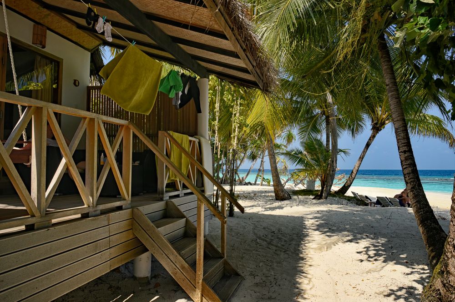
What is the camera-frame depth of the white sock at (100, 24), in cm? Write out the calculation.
Edge pixels: (100, 16), (98, 33)
Physical span parallel to the image plane ≈ 22.9 cm
Span in the image = sqrt((100 - 98)^2 + (33 - 16)^2) = 17 px
Focal length ≈ 300 px
Depth = focal length * physical span / span in the image = 300 * 22.9 / 17 = 404.1 cm
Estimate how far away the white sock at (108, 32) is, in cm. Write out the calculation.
Edge pixels: (107, 22), (108, 41)
Physical span parallel to the image plane ≈ 27.1 cm
Span in the image = sqrt((108 - 107)^2 + (41 - 22)^2) = 19 px
Depth = focal length * physical span / span in the image = 300 * 27.1 / 19 = 427.9 cm
